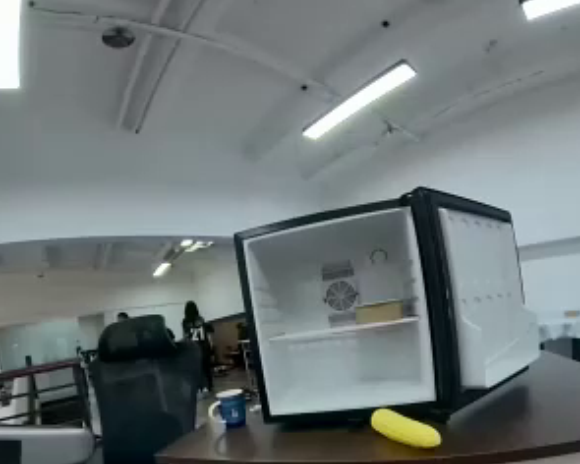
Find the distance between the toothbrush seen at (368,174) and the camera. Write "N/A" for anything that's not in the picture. N/A
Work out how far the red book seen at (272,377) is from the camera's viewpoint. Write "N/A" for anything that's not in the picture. N/A
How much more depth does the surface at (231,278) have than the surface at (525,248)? about 2.29 m
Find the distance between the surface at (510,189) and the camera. about 2.99 m
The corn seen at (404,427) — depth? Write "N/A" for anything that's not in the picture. about 0.43 m
